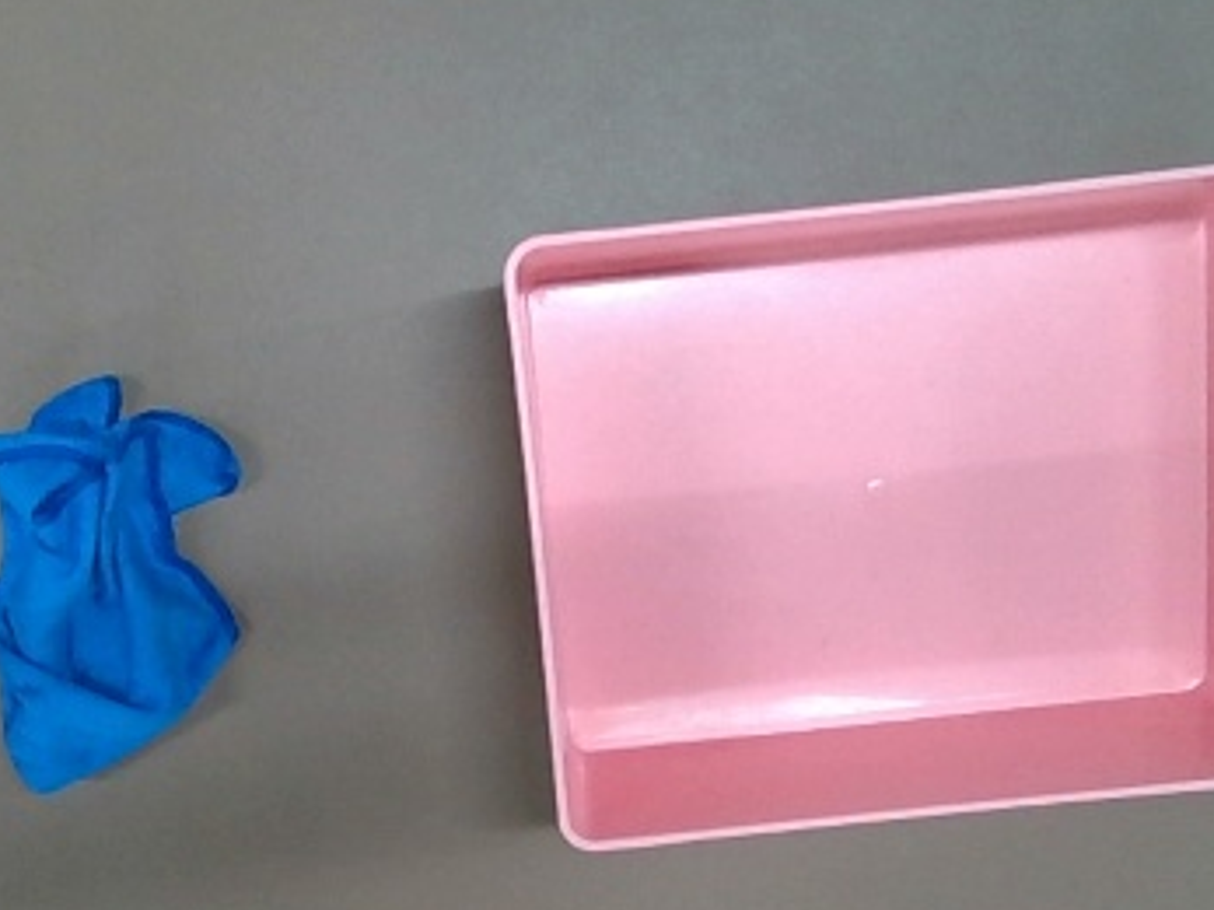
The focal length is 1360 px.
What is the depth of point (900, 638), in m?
0.625
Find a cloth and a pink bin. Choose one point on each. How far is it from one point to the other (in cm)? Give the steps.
Cloth: at (103, 624), depth ~ 61.0 cm
Pink bin: at (942, 502), depth ~ 61.1 cm
Offset across the image ~ 38.3 cm
Depth offset = 61.1 - 61.0 = 0.1 cm
Total distance = sqrt(offset across the image**2 + depth offset**2) = sqrt(38.3**2 + 0.1**2) = 38.3 cm
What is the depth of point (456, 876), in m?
0.655
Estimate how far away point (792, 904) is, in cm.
65.4
